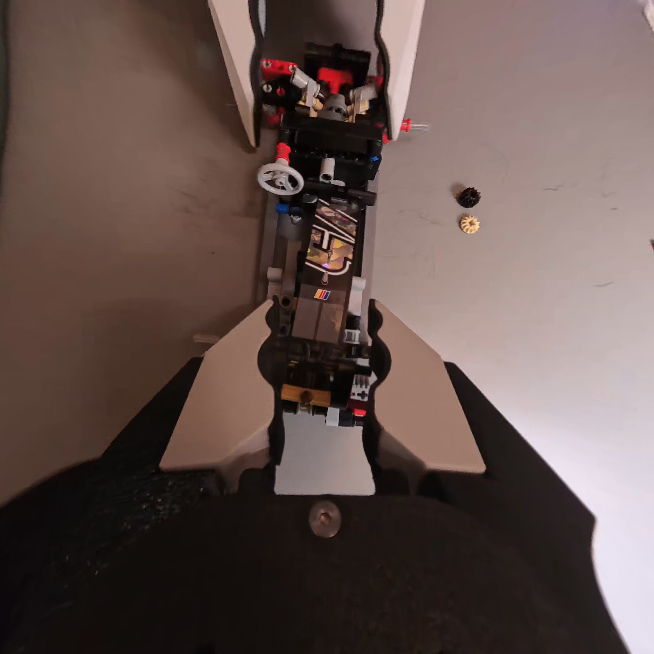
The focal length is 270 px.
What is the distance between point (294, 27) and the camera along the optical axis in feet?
0.659

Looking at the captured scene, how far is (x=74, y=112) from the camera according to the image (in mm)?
184

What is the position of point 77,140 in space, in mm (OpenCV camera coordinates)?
(-166, -124, 182)

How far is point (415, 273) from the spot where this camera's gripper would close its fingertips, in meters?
0.074

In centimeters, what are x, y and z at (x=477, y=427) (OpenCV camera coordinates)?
(3.9, 2.6, 7.1)

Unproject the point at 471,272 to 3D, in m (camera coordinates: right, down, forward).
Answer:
(0.101, -0.038, 0.192)

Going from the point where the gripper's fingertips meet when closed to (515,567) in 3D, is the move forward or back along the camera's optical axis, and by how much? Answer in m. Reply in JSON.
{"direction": "back", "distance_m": 0.109}

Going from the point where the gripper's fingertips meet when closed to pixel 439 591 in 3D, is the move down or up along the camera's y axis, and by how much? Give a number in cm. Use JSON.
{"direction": "down", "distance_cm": 5.4}

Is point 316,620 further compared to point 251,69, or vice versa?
point 251,69

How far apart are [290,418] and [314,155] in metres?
0.154

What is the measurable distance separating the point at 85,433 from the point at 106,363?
0.140 ft

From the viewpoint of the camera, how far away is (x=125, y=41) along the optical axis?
0.628 ft

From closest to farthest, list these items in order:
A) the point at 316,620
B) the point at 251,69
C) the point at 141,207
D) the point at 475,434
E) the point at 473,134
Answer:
the point at 316,620
the point at 475,434
the point at 251,69
the point at 141,207
the point at 473,134

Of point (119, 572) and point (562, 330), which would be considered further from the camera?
point (562, 330)

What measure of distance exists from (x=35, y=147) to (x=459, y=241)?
291 millimetres

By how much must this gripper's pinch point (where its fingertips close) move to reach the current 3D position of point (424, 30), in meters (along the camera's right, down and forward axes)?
(0.074, -0.211, 0.055)

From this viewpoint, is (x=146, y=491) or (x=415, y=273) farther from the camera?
(x=415, y=273)

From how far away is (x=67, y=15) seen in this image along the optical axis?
0.190 meters

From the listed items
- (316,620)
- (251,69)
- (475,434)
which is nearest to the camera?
(316,620)

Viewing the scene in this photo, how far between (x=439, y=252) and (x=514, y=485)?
163 millimetres

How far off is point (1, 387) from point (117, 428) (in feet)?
0.239

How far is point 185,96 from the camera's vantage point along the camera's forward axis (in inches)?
7.50

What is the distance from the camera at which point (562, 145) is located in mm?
206

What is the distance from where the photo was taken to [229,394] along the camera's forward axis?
0.079 metres

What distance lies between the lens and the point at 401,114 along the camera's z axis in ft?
0.541

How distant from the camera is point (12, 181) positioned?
0.177 m

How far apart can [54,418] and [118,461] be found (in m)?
0.158
